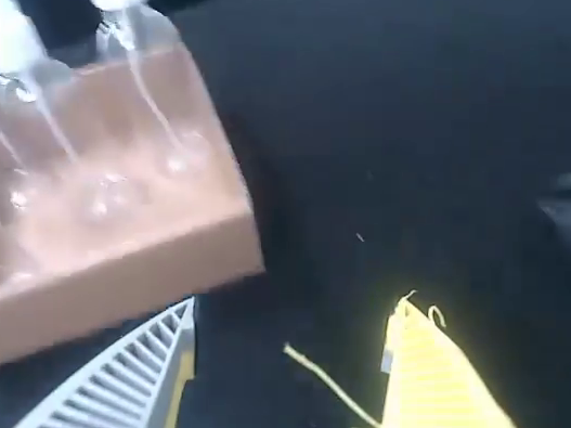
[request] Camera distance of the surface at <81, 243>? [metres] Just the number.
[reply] 0.279
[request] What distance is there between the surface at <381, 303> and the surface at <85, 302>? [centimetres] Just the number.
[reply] 14.3
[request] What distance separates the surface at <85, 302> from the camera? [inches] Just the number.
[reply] 9.2
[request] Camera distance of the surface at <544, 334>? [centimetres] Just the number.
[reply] 22.2
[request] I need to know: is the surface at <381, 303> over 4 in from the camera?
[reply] yes
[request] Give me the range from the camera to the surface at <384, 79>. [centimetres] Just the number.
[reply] 33.4
